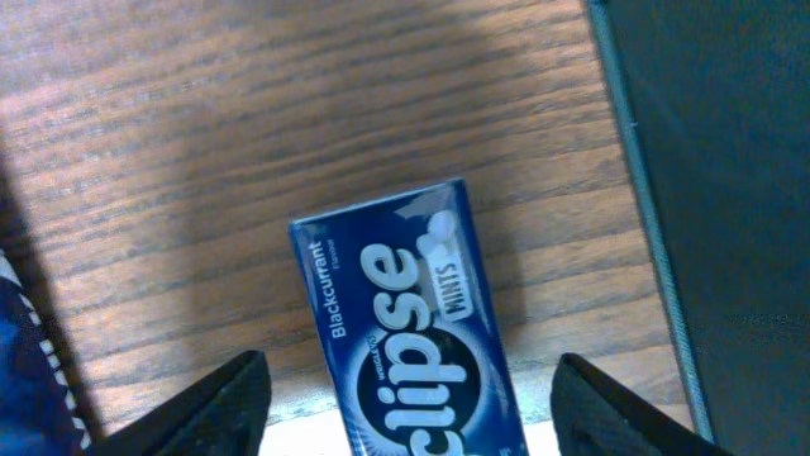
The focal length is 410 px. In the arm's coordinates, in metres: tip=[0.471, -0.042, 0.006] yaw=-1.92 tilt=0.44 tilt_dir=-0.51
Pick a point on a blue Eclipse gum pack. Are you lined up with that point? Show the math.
Blue Eclipse gum pack: pixel (389, 257)
Where the gripper would land: (403, 374)
Gap right in the picture ≈ -0.004 m
Gap up in the picture ≈ 0.028 m
Picture right, in the arm's axes = (cos(yaw), sin(yaw)) = (cos(-1.92), sin(-1.92)) = (-0.342, -0.940)
Picture up, in the arm's axes = (-sin(yaw), cos(yaw)) = (0.940, -0.342)
Move = gap right × picture right + gap up × picture up = -0.004 × (-0.342, -0.940) + 0.028 × (0.940, -0.342) = (0.028, -0.006) m
Goal = tip + move = (0.471, -0.042) + (0.028, -0.006) = (0.499, -0.048) m
Distance to move = √(0.028² + (-0.006)²) = 0.029 m
Lined up (within 0.02 m)? 0.029 ≥ 0.02, so no
